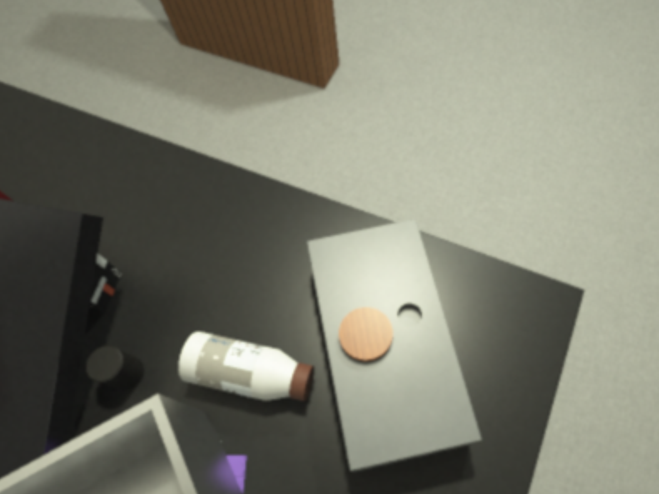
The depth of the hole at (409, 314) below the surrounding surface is 1 cm.
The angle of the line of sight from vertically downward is 27°.
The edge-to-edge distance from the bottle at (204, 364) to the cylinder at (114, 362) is 5 cm.
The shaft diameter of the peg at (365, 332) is 4 cm.
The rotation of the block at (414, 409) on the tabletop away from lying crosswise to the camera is 80°.
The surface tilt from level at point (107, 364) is 1°.
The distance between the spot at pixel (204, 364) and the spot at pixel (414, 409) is 18 cm.
